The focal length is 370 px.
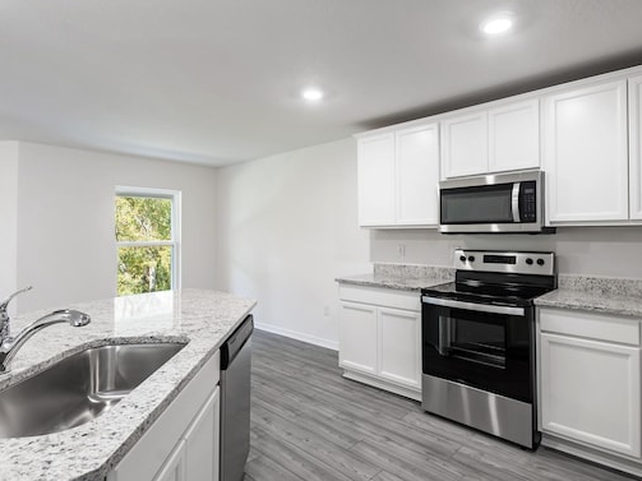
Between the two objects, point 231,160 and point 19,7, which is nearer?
point 19,7

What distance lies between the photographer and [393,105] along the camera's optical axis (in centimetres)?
294

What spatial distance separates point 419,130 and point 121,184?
391 centimetres

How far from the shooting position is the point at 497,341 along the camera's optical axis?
7.70 ft

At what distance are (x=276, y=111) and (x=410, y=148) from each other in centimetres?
118

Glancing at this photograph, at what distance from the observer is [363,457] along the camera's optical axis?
2.22 metres

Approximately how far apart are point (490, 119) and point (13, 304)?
4985 millimetres

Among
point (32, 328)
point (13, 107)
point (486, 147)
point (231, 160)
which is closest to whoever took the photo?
point (32, 328)

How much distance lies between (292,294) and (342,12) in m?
3.55

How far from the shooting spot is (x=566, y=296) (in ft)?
7.34

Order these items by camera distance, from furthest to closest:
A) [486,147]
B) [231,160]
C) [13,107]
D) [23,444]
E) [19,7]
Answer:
1. [231,160]
2. [13,107]
3. [486,147]
4. [19,7]
5. [23,444]

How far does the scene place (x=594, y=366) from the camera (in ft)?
6.57

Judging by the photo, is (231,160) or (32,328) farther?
(231,160)

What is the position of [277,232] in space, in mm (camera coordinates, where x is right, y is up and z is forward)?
(-567, 107, 4978)

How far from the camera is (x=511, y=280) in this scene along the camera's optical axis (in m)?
2.74

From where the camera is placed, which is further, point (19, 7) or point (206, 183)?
point (206, 183)

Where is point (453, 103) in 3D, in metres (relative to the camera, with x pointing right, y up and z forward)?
(1.09, 1.11, 2.90)

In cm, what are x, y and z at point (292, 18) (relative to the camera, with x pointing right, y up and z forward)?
(-13, 107, 176)

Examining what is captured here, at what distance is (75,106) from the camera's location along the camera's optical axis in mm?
3066

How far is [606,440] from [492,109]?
219 centimetres

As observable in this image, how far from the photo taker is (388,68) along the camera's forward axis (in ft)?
7.45

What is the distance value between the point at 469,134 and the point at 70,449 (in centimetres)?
281

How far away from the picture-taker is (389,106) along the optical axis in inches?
117
